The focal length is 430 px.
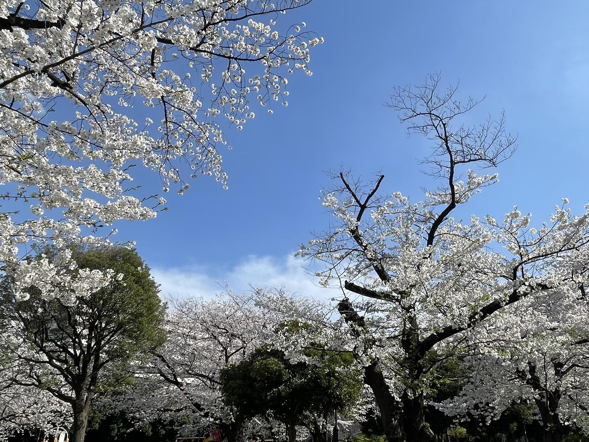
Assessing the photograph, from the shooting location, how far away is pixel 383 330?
9.28 metres

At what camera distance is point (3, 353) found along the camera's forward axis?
1290 cm

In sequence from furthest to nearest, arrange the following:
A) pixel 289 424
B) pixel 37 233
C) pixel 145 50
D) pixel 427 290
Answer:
1. pixel 289 424
2. pixel 427 290
3. pixel 37 233
4. pixel 145 50

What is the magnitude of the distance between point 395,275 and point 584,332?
22.2ft

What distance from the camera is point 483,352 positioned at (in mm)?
8154

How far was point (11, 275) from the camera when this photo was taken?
644cm

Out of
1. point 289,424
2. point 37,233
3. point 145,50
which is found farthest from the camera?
point 289,424

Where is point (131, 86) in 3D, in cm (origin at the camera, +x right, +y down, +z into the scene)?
(-201, -168, 566)

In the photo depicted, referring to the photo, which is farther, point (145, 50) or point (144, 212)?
point (144, 212)

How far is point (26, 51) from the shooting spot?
435cm

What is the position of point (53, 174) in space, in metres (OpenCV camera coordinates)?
(-2.91, -0.57, 5.61)

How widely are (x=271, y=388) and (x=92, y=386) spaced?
306 inches

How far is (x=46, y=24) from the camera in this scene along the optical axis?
4.55 meters

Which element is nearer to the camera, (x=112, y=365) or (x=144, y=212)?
(x=144, y=212)

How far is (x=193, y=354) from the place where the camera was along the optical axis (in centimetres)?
2340

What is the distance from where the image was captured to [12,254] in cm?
640

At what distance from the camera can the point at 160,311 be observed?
21162mm

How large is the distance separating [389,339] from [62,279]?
6268mm

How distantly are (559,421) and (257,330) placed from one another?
1498 centimetres

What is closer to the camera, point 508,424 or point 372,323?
point 372,323

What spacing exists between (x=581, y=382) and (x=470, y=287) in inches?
250

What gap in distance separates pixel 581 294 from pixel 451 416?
11.7 m

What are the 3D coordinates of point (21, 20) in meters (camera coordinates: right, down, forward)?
(-2.68, -1.99, 4.59)
